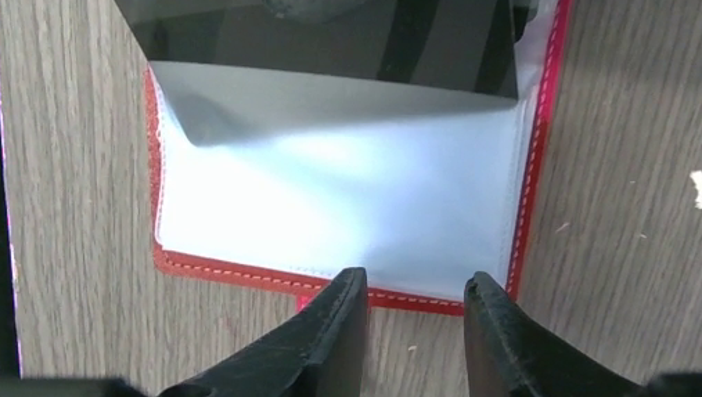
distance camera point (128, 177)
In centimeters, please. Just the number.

17.6

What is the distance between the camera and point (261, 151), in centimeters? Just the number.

15.9

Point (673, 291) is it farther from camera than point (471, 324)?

yes

